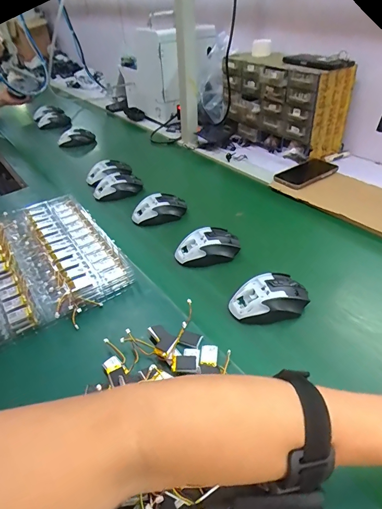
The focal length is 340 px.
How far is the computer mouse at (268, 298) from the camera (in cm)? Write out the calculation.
Opposite edges: (227, 307), (306, 290)
Actual size ≈ 11.8 cm
Size in pixels = √((306 - 227)² + (307 - 290)²) = 81 px
Distance from the camera = focal length × actual size / size in pixels = 340 × 11.8 / 81 = 49.5 cm
